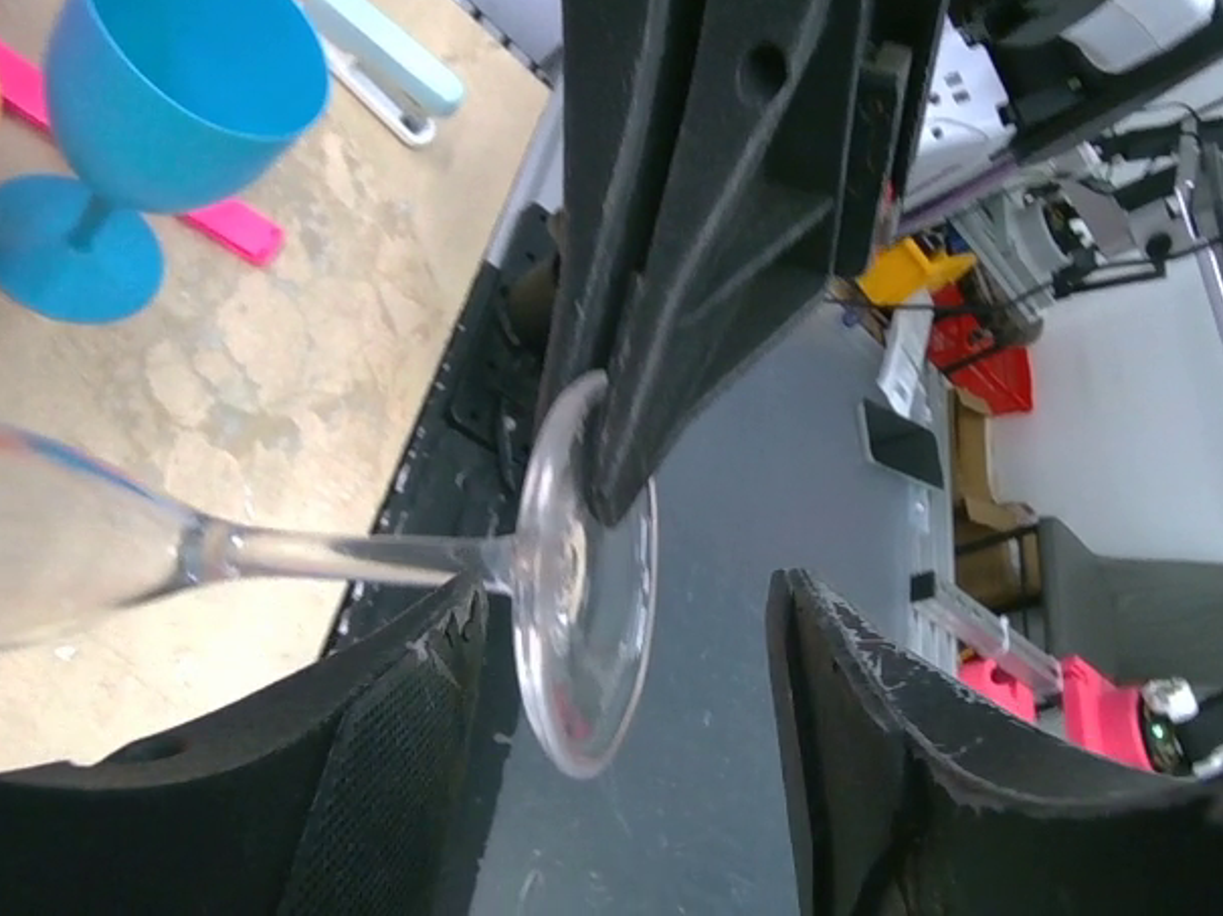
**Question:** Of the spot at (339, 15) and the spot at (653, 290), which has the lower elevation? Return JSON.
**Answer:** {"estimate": "spot at (339, 15)"}

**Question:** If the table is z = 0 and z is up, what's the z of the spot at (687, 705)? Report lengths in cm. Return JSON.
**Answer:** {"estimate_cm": 0.0}

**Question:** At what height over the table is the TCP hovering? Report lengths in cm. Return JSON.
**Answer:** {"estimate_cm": 31.3}

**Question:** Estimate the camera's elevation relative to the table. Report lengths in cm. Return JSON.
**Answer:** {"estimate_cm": 42.0}

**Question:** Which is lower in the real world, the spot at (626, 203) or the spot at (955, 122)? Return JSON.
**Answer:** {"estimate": "spot at (955, 122)"}

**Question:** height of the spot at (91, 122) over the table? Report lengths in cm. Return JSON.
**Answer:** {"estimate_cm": 13.2}

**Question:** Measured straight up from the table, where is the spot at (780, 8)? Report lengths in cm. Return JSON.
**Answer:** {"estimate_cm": 37.0}

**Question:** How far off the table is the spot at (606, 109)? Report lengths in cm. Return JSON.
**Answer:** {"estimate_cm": 34.0}

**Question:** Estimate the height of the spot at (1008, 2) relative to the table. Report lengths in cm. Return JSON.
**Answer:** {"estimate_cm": 37.1}

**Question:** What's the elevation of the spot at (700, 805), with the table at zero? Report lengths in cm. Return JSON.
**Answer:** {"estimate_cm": 0.0}

